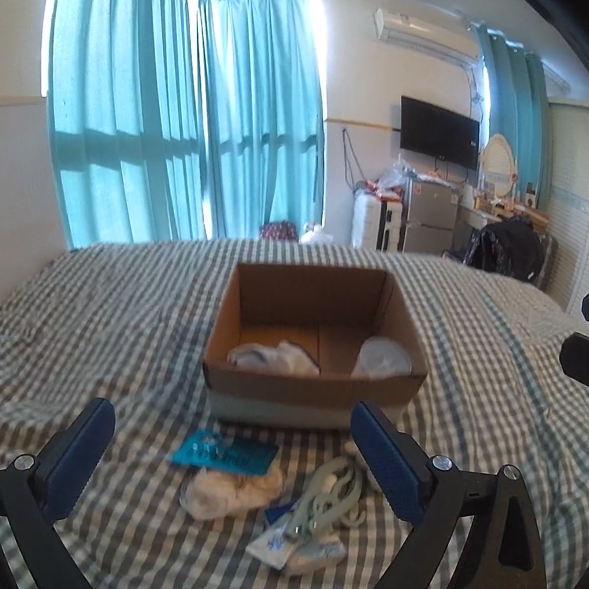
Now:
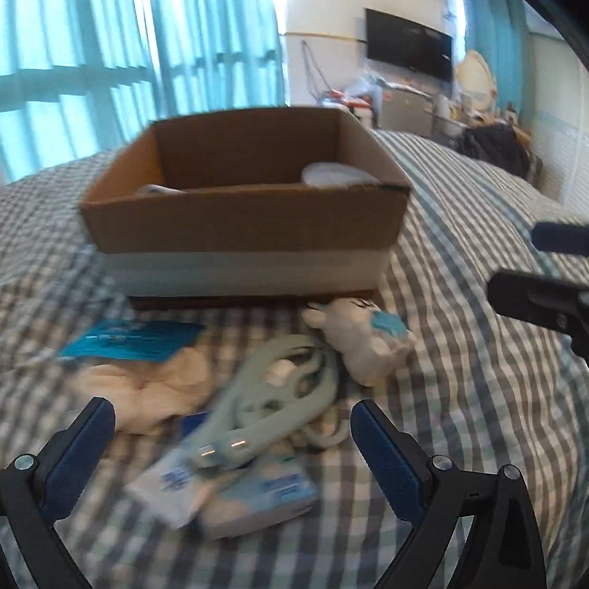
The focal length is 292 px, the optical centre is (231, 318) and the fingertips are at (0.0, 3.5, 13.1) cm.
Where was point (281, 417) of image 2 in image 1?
[331, 511]
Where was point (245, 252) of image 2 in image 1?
[316, 409]
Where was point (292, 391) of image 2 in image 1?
[336, 495]
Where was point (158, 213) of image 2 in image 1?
[257, 380]
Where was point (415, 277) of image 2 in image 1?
[422, 413]
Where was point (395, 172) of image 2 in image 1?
[421, 357]
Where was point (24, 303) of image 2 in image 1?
[119, 400]
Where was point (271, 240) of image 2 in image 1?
[334, 404]
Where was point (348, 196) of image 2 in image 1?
[387, 385]
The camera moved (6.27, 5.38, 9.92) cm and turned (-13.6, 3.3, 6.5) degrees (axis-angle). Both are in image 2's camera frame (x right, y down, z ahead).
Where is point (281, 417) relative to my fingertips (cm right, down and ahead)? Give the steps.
Same point in image 1: (331, 511)
Lens distortion: too large to triangulate
Depth ≈ 13.6 cm
Right of the camera ≈ 2.4 cm
Down from the camera ≈ 4.9 cm
Offset = (right, down, depth) - fingertips = (2.4, 4.9, 13.6) - (0.0, 3.5, 13.1) = (2.4, 1.4, 0.5) cm
Between the fingers? maybe
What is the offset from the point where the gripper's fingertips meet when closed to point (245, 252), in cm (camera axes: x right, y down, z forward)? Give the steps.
Same point in image 1: (316, 409)
Lens distortion: too large to triangulate
Depth ≈ 18.0 cm
Right of the camera = (x - centre x) · depth / focal length = (245 - 231) · 18.0 / 292 = 0.9 cm
Down from the camera = (y - centre y) · depth / focal length = (252 - 318) · 18.0 / 292 = -4.1 cm
Offset = (right, down, depth) - fingertips = (0.9, -4.1, 18.0) - (0.0, 3.5, 13.1) = (0.9, -7.6, 4.9) cm
Between the fingers? no
